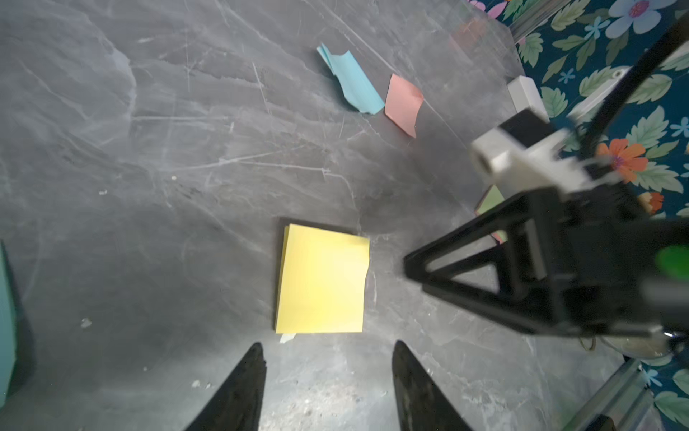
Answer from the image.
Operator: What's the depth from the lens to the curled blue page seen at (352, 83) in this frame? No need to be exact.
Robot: 11 inches.
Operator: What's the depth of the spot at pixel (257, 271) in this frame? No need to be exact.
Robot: 7 inches.
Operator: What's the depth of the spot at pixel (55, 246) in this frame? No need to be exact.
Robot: 5 inches.
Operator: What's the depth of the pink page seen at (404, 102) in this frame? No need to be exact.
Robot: 13 inches.
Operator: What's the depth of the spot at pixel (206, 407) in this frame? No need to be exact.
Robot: 2 inches.
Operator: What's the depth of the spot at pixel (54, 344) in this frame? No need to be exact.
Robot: 5 inches.
